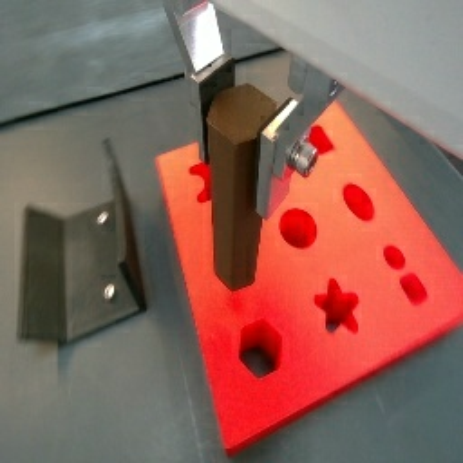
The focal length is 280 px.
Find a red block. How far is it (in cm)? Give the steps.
Pixel: (351, 281)
Opposite edges: (193, 304), (433, 235)
Span in pixels = sqrt((433 - 193)^2 + (304 - 235)^2) = 250 px
Real span: about 22.7 cm
Depth = focal length * real span / span in pixels = 280 * 22.7 / 250 = 25.4 cm
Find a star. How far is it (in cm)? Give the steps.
Pixel: (339, 306)
Opposite edges: (317, 305), (357, 305)
Span in pixels = 357 - 317 = 40 px
Real span: about 3.3 cm
Depth = focal length * real span / span in pixels = 280 * 3.3 / 40 = 23.1 cm
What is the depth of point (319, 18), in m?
0.070
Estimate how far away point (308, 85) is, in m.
0.103
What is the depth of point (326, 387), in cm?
20.6
